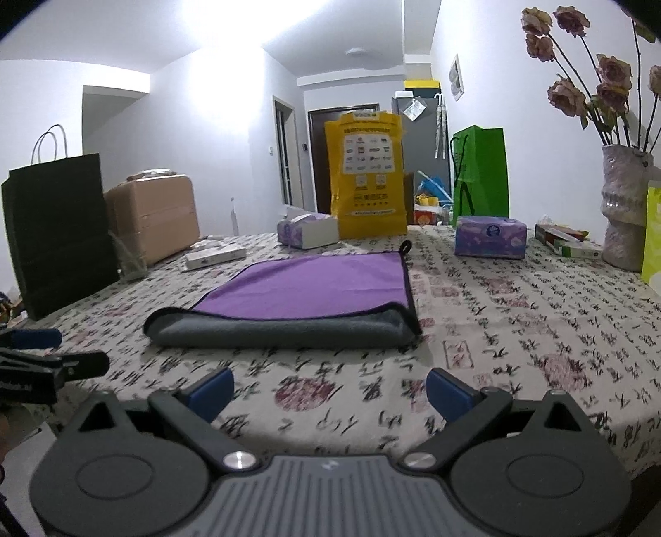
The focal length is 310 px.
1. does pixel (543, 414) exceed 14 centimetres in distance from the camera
no
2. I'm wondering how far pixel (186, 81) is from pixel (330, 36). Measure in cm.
178 centimetres
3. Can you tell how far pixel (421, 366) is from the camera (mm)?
237 millimetres
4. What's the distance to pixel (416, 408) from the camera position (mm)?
193 millimetres
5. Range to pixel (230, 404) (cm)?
21 centimetres
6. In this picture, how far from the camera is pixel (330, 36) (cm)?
268 centimetres
